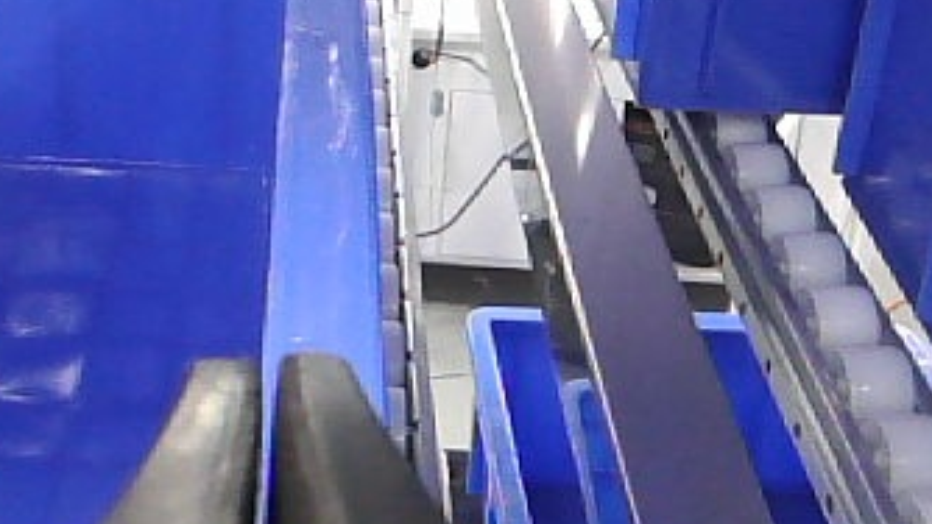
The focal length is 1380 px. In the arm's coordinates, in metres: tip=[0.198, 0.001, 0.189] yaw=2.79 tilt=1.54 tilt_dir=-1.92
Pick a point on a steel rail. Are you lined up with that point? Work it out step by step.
Steel rail: at (581, 243)
Going straight down, the gripper lands: below the picture
Error right in the picture ≈ 0.117 m
Error up in the picture ≈ 0.332 m
Picture right, in the arm's axes = (cos(yaw), sin(yaw)) = (cos(2.79), sin(2.79)) = (-0.939, 0.344)
Picture up, in the arm's axes = (-sin(yaw), cos(yaw)) = (-0.344, -0.939)
Move = error right × picture right + error up × picture up = 0.117 × (-0.939, 0.344) + 0.332 × (-0.344, -0.939) = (-0.224, -0.272) m
Target = tip + move = (0.198, 0.001) + (-0.224, -0.272) = (-0.026, -0.271) m
Length of the move = √((-0.224)² + (-0.272)²) = 0.352 m
Lined up (within 0.02 m)? 0.352 ≥ 0.02, so no
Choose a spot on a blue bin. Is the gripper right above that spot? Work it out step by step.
Blue bin: at (330, 218)
Going straight down, the gripper lands: below the picture
Error right in the picture ≈ 0.013 m
Error up in the picture ≈ 0.113 m
Picture right, in the arm's axes = (cos(yaw), sin(yaw)) = (cos(2.79), sin(2.79)) = (-0.939, 0.344)
Picture up, in the arm's axes = (-sin(yaw), cos(yaw)) = (-0.344, -0.939)
Move = error right × picture right + error up × picture up = 0.013 × (-0.939, 0.344) + 0.113 × (-0.344, -0.939) = (-0.051, -0.102) m
Target = tip + move = (0.198, 0.001) + (-0.051, -0.102) = (0.147, -0.101) m
Length of the move = √((-0.051)² + (-0.102)²) = 0.114 m
Lined up (within 0.02 m)? 0.114 ≥ 0.02, so no
